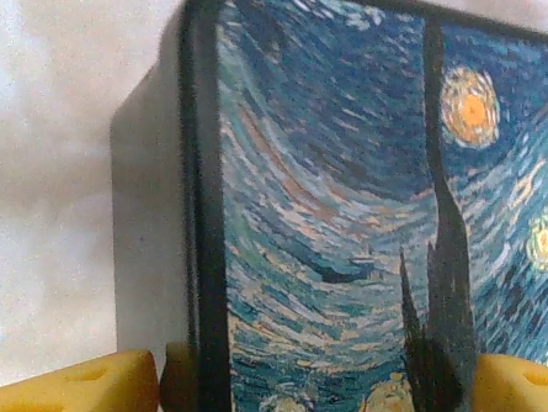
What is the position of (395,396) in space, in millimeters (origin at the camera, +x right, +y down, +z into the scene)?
(24, 37, 93)

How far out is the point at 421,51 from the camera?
0.10 m

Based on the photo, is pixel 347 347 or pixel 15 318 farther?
pixel 15 318

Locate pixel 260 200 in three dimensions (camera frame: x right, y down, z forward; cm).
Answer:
(-0.2, -0.1, 8.4)

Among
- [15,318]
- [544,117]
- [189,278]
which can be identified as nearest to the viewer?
[189,278]

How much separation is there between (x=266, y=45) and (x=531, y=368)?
0.07m

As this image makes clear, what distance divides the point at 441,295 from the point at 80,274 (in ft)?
0.33

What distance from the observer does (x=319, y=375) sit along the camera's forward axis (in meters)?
0.09

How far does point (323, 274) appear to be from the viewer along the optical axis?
0.289ft

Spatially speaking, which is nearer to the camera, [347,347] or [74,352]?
[347,347]

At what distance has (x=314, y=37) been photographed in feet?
0.29

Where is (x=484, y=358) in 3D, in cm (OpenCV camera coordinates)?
(3.9, 2.8, 8.6)

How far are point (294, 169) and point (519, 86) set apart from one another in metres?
0.06

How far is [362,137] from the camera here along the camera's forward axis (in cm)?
9.3

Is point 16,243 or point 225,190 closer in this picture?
point 225,190

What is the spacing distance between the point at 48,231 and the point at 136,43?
0.204ft

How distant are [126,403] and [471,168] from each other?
0.269 feet

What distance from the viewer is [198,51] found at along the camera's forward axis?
82 mm

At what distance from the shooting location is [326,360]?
8.8cm

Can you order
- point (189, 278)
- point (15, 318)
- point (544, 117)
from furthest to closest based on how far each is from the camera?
point (15, 318) → point (544, 117) → point (189, 278)

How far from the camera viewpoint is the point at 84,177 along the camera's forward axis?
14.5cm

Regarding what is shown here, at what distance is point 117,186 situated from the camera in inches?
5.60
